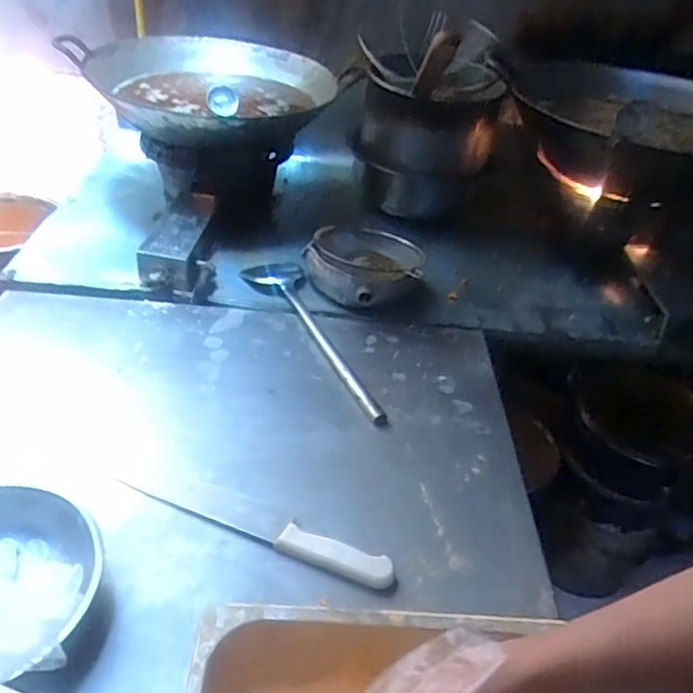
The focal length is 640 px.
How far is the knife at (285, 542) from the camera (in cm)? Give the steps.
Edges: (118, 478), (394, 580)
Real size parallel to the image plane ≈ 32.8 cm
Size in pixels = √((394 - 118)² + (580 - 478)²) = 294 px
Depth = focal length × real size / size in pixels = 640 × 32.8 / 294 = 71.4 cm
